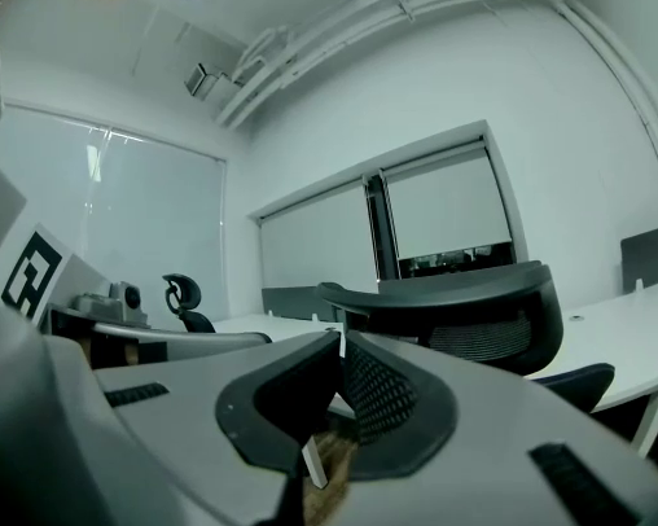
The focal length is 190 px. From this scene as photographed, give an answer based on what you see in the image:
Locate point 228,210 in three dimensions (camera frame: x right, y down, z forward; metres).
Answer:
(-1.012, -0.502, 1.817)

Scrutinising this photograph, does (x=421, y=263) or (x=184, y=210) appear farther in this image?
(x=184, y=210)

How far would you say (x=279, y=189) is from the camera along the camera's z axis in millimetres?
1629

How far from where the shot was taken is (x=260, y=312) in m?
1.964

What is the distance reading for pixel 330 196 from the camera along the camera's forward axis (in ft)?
4.771

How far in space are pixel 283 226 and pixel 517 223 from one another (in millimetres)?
1754

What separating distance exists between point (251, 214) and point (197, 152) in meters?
0.839

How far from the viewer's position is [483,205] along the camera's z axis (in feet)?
2.846

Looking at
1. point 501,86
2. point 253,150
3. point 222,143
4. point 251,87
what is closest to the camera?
point 501,86

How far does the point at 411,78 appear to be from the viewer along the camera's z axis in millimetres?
866

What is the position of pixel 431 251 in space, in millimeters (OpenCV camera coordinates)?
(612, -55, 1070)

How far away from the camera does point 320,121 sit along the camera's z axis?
1.332 metres

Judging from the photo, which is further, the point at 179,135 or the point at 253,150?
the point at 253,150

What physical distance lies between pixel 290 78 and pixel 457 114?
139.6 cm

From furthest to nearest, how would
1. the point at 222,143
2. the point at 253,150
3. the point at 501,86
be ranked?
1. the point at 253,150
2. the point at 222,143
3. the point at 501,86

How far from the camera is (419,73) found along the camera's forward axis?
32.64 inches

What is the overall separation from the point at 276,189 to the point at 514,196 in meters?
1.708

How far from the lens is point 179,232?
1.470 m

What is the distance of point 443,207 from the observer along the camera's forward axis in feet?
3.309

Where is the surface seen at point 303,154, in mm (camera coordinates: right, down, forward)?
(-220, -872, 1442)

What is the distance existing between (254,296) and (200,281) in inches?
21.27

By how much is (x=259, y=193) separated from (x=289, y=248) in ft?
2.108
